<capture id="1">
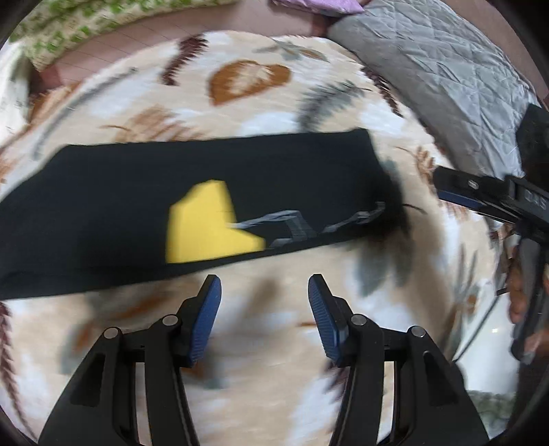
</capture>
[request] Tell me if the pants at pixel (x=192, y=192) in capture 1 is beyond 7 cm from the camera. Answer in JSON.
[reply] {"result": true}
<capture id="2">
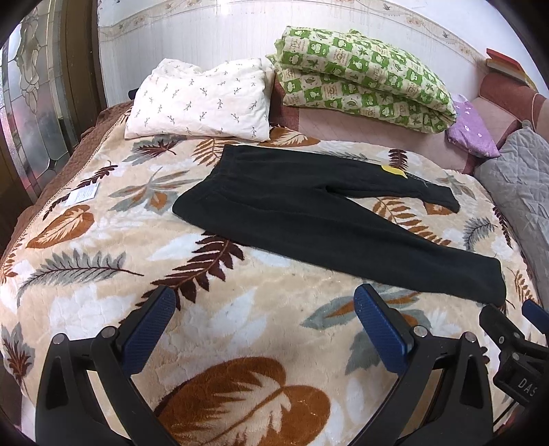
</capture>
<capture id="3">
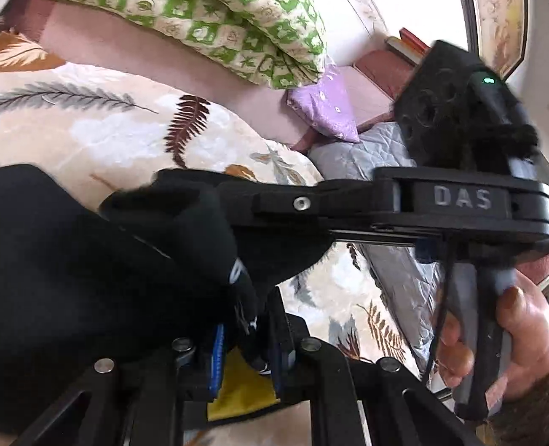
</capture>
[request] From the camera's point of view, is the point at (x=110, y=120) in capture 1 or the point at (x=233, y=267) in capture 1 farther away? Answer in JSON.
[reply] {"result": "point at (x=110, y=120) in capture 1"}
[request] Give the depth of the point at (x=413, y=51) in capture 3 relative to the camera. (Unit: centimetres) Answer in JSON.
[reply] {"result_cm": 72.9}
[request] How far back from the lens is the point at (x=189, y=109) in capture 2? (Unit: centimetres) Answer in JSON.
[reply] {"result_cm": 42.0}
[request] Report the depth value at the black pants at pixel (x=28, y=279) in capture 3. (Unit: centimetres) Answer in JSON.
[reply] {"result_cm": 8.8}
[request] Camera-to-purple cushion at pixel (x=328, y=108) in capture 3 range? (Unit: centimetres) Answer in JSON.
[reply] {"result_cm": 59.4}
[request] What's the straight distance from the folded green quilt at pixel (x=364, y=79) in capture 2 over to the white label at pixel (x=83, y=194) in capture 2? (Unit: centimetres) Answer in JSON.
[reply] {"result_cm": 66.0}
